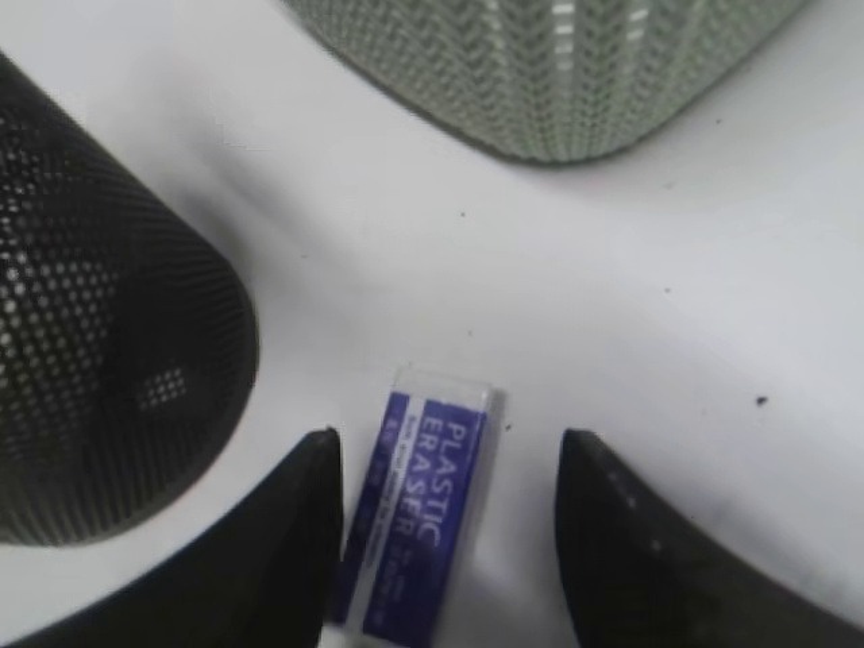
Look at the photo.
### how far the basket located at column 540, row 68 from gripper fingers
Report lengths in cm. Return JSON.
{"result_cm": 7.4}

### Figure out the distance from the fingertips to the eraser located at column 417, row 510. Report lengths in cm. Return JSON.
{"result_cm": 0.6}

